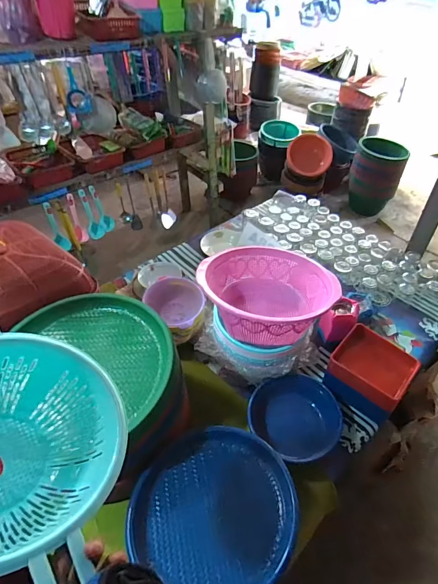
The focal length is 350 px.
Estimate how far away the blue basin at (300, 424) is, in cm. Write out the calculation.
Edge pixels: (247, 418), (343, 418)
Actual size ~ 27.9 cm
Size in the image = 343 - 247 = 96 px
Distance from the camera = focal length * actual size / size in the image = 350 * 27.9 / 96 = 101.7 cm
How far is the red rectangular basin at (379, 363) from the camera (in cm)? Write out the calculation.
Edge pixels: (339, 344), (406, 391)
Actual size ~ 24.7 cm
Size in the image = sqrt((406 - 339)**2 + (391 - 344)**2) = 82 px
Distance from the camera = focal length * actual size / size in the image = 350 * 24.7 / 82 = 105.4 cm
